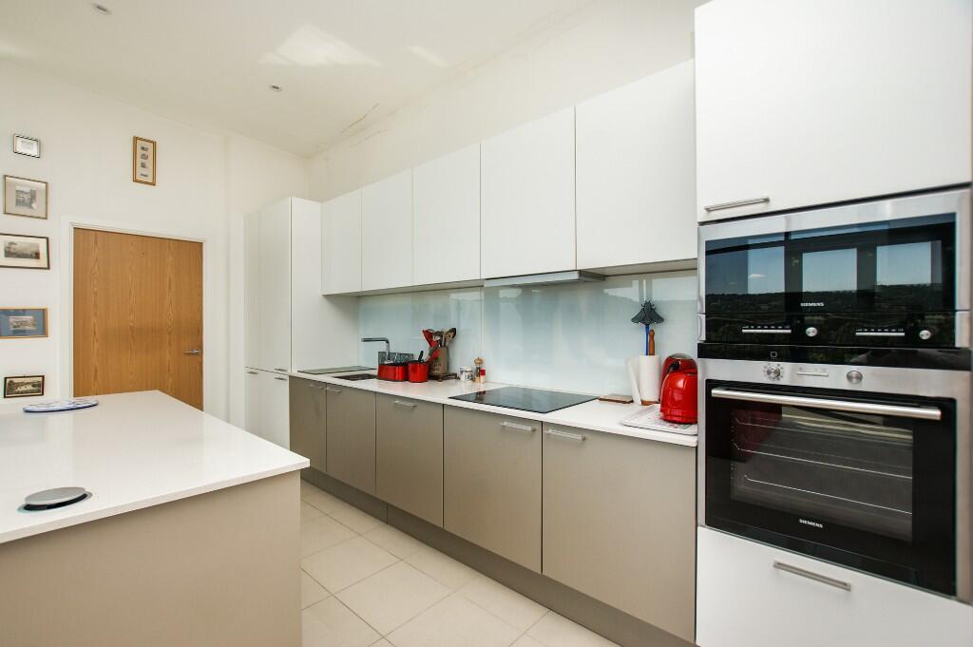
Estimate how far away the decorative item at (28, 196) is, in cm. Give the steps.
Edges: (3, 196), (48, 196)
True size: about 32.7 cm
Apparent size = 48 - 3 = 45 px
Focal length: about 400 px
Depth = focal length * true size / apparent size = 400 * 32.7 / 45 = 290.7 cm
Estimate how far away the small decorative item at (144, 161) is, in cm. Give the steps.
Edges: (144, 137), (144, 184)
True size: about 40.0 cm
Apparent size = 184 - 137 = 47 px
Depth = focal length * true size / apparent size = 400 * 40.0 / 47 = 340.4 cm
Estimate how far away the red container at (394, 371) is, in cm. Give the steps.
Edges: (377, 372), (408, 372)
True size: about 22.2 cm
Apparent size = 408 - 377 = 31 px
Depth = focal length * true size / apparent size = 400 * 22.2 / 31 = 286.5 cm
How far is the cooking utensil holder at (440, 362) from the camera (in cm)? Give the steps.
Edges: (439, 348), (438, 377)
True size: about 21.2 cm
Apparent size = sqrt((439 - 438)^2 + (377 - 348)^2) = 29 px
Depth = focal length * true size / apparent size = 400 * 21.2 / 29 = 292.4 cm
